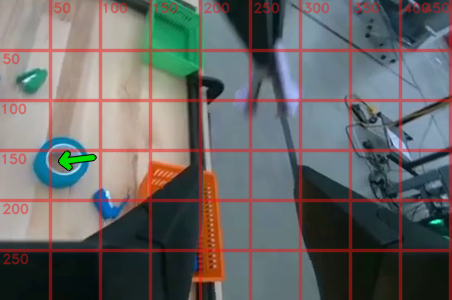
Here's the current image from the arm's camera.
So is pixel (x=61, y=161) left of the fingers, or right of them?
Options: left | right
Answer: left
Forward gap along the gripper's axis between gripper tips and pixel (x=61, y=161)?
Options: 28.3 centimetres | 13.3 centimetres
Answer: 28.3 centimetres
